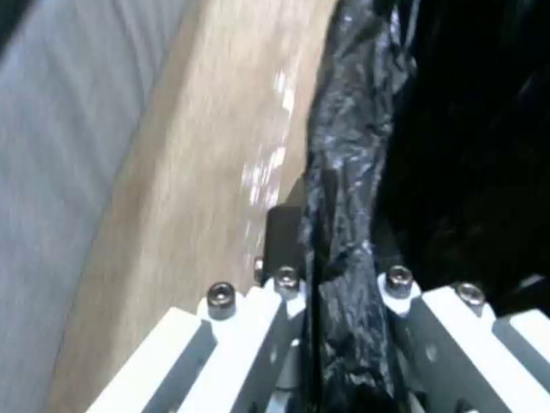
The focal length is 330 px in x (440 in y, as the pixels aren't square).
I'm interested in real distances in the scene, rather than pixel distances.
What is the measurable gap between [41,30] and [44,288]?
0.564ft

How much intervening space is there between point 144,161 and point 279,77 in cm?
21.0

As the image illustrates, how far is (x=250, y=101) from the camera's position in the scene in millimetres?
476

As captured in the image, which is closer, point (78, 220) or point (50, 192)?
point (50, 192)

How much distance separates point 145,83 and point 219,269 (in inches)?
8.39

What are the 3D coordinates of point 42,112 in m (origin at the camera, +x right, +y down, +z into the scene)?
(-0.196, -0.059, 0.284)

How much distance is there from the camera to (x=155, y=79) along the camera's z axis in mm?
473

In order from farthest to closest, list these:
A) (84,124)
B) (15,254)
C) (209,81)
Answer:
(209,81) → (84,124) → (15,254)

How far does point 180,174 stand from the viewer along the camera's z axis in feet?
1.429

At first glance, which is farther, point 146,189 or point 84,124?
point 146,189

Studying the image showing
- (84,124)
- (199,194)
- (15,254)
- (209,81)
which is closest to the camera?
(15,254)

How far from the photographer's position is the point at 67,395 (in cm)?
35.0

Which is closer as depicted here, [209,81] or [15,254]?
[15,254]

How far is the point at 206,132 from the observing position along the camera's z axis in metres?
0.457

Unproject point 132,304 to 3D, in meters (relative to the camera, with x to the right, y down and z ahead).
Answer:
(-0.160, 0.082, 0.380)

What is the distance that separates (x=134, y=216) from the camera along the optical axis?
415 mm

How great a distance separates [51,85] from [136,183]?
0.150m

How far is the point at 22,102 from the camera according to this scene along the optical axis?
265mm

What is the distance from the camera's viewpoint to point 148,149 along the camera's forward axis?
44.4 centimetres

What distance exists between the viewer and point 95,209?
0.378 meters

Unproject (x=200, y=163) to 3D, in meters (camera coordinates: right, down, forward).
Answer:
(-0.098, -0.043, 0.441)

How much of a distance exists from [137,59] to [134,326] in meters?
0.241

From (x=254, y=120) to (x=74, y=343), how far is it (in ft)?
0.963
